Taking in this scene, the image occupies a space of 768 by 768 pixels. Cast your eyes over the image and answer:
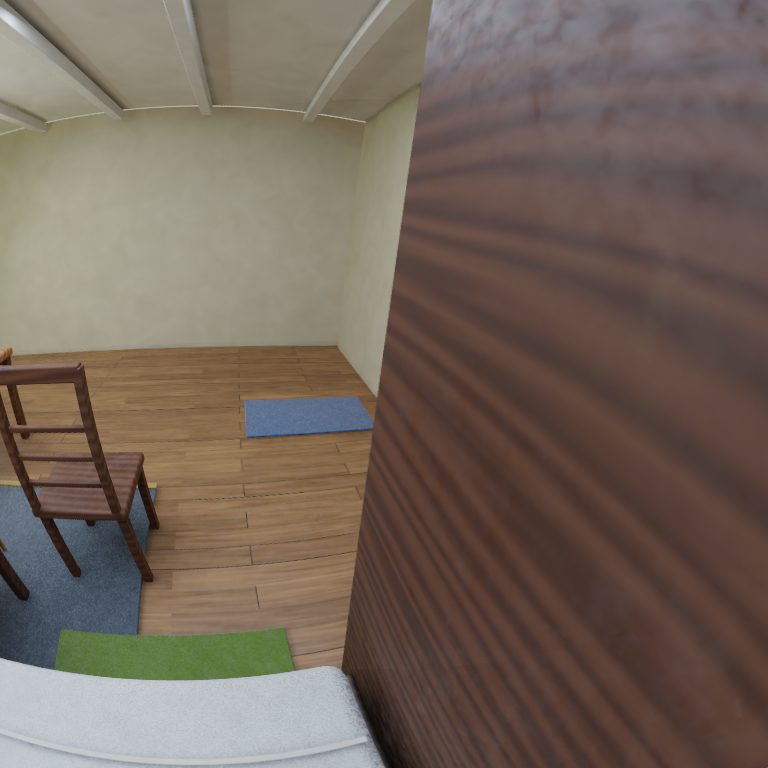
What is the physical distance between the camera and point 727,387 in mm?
138

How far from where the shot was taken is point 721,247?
13.2 centimetres

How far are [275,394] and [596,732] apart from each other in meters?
3.333

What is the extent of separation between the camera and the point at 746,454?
12.5 centimetres

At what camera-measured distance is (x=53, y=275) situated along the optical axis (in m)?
3.020

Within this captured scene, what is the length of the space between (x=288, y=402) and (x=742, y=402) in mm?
3174

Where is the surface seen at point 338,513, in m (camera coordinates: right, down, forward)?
(-0.262, 0.745, 1.989)

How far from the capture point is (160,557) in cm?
142.5

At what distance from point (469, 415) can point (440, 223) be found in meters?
0.237

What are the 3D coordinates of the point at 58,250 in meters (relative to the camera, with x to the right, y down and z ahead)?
(-3.950, -1.620, 2.937)

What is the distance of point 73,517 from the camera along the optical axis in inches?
39.38

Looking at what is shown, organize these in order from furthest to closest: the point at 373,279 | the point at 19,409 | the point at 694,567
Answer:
the point at 373,279 > the point at 19,409 > the point at 694,567

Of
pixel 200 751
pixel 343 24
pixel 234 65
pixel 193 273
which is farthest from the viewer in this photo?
pixel 193 273

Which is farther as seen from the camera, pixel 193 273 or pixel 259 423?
pixel 193 273

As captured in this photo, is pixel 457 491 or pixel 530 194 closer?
pixel 530 194

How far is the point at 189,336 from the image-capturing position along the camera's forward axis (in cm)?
407.3

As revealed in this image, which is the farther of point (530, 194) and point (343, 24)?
point (343, 24)

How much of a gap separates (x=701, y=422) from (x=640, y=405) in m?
0.046

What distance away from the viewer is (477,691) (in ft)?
1.114

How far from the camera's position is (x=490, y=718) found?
12.09 inches

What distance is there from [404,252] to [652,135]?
39.2cm

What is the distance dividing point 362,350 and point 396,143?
2155mm

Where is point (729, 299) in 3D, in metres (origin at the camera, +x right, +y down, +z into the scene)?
(0.192, -0.047, 0.133)
